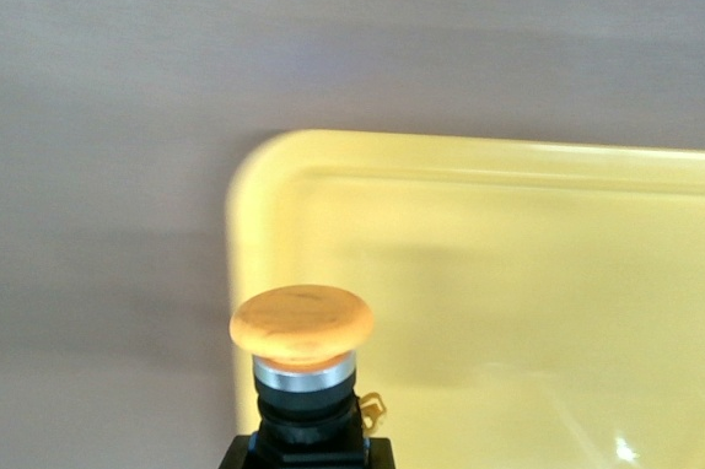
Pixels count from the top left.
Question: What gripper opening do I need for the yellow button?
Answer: 1.5in

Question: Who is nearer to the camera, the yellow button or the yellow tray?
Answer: The yellow button

